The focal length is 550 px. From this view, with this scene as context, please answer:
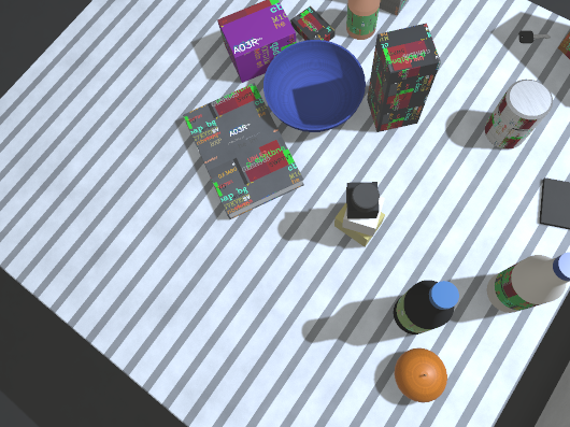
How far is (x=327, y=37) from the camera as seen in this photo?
0.96m

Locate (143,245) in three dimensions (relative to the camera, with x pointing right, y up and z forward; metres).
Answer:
(-0.233, -0.052, 0.900)

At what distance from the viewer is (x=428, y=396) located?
2.495 ft

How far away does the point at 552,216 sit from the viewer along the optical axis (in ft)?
2.82

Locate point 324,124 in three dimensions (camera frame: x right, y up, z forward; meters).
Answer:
(0.067, 0.152, 0.923)

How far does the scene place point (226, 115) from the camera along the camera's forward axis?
921mm

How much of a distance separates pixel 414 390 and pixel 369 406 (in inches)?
3.34

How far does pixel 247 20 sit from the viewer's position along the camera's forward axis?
0.90m

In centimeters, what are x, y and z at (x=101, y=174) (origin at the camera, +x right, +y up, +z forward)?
(-31.8, 6.8, 93.9)

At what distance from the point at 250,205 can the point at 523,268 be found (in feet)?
1.35

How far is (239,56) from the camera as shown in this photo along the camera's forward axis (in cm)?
88.7

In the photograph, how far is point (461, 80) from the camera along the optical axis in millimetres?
941

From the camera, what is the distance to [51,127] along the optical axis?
97.0cm

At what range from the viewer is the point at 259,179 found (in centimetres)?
88.7

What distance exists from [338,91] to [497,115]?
264mm
